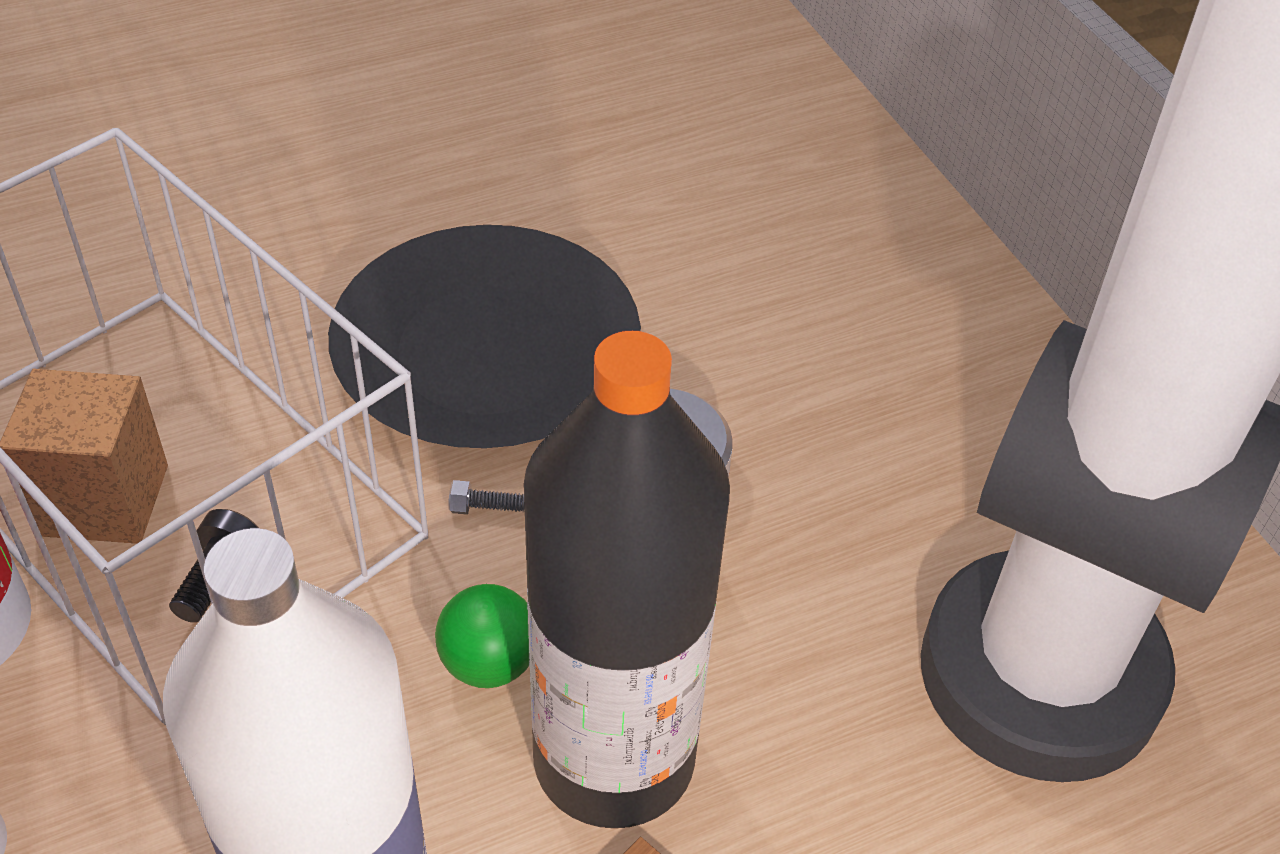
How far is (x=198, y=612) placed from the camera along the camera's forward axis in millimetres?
851

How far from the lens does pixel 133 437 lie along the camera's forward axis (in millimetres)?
880

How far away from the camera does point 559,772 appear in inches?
30.50

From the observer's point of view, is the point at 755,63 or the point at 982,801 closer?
the point at 982,801

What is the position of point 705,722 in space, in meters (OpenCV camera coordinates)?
(0.036, 0.163, 0.842)

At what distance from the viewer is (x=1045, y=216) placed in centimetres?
105.0

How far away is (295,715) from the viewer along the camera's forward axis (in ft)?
1.791

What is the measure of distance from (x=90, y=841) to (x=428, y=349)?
37.7 cm

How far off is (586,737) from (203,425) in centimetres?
37.5

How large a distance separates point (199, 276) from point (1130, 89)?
2.044 feet

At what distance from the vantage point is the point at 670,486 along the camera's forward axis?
61.6cm

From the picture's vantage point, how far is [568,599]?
0.652 metres

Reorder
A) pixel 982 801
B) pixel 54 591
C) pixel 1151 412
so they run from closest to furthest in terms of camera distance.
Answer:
1. pixel 1151 412
2. pixel 982 801
3. pixel 54 591

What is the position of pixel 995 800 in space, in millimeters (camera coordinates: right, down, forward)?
(190, 200, 818)

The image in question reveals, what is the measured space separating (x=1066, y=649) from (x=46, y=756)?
0.538 m

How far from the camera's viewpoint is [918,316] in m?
1.056

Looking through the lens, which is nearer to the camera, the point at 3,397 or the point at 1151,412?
the point at 1151,412

